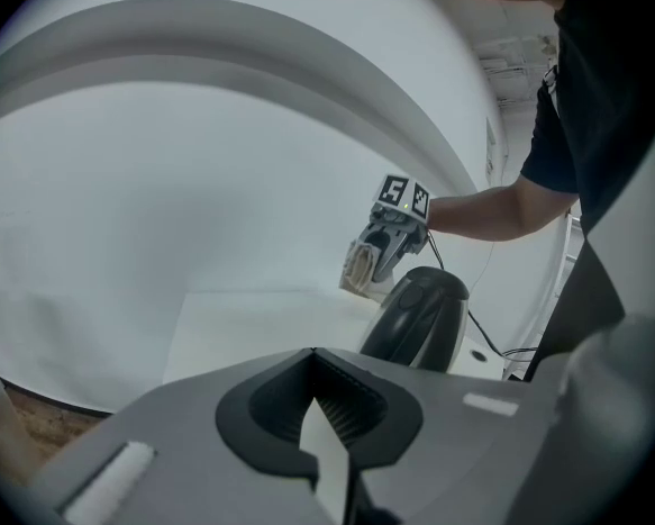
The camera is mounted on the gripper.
- what depth is the spot at (x=227, y=217) at
(in cm) Tell me briefly.
- Depth: 39.0 centimeters.
- Estimate depth: the spot at (x=157, y=261). (in cm) Answer in a sentence.
- It's about 32.0 centimeters away.
- What is the distance between the camera and the spot at (x=210, y=309)? (in cm) Answer in a sentence.
- I'd estimate 35.8 centimeters.
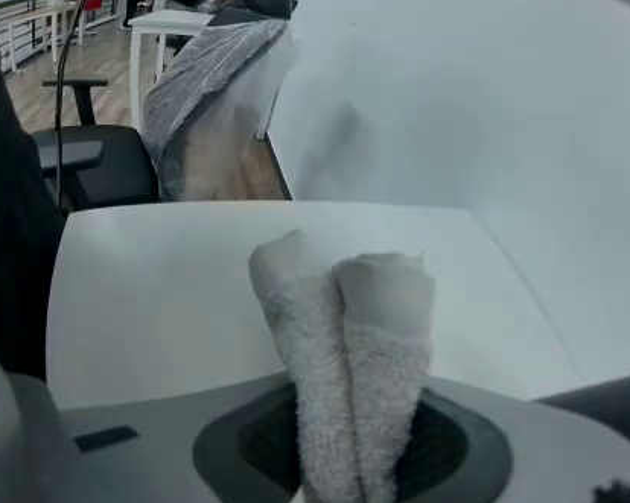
- what depth is the spot at (x=159, y=365) at
(in cm) Tell me briefly.
- Depth: 11.9 centimeters.
- Estimate depth: the spot at (x=554, y=211). (in cm) Answer in a sentence.
- It's about 26.3 centimeters away.
- What is the distance between the camera and the spot at (x=428, y=251)? (in cm) Answer in a sentence.
- I'd estimate 27.2 centimeters.
